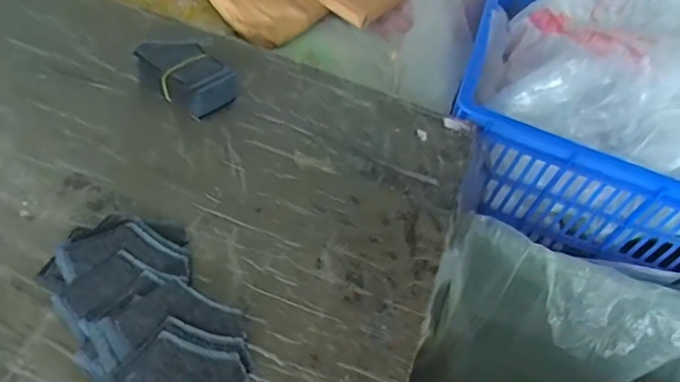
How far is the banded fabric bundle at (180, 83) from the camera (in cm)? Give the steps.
Endpoints: (143, 42), (227, 106)
True span ≈ 12.7 cm
Span in the image = √((227 - 143)² + (106 - 42)²) = 106 px
Focal length ≈ 550 px
Depth = focal length · true span / span in the image = 550 · 12.7 / 106 = 65.9 cm
